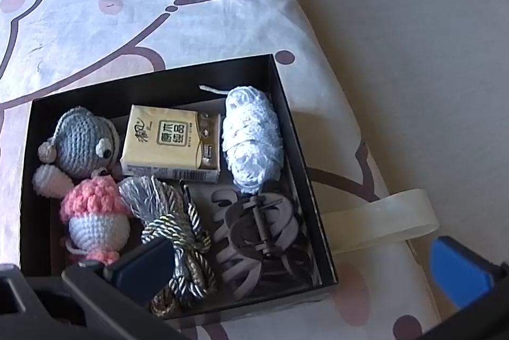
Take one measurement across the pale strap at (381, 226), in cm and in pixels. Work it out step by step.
Real size ≈ 3.4 cm
Opposite edges: (374, 201), (386, 242)
Size in pixels = √((386 − 374)² + (242 − 201)²) = 43 px
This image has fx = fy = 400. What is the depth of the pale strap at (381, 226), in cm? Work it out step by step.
Distance = focal length × real size / size in pixels = 400 × 3.4 / 43 = 31.6 cm
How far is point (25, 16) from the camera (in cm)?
40.6
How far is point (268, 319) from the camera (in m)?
0.25
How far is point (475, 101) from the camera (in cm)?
61.3
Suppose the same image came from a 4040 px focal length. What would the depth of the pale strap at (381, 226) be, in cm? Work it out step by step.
Distance = focal length × real size / size in pixels = 4040 × 3.4 / 43 = 319.4 cm
